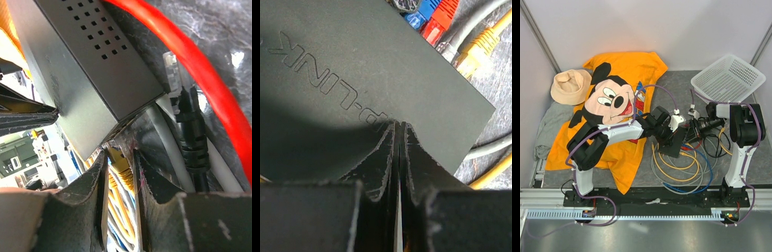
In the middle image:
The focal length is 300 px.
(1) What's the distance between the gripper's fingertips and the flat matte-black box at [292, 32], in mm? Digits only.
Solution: 68
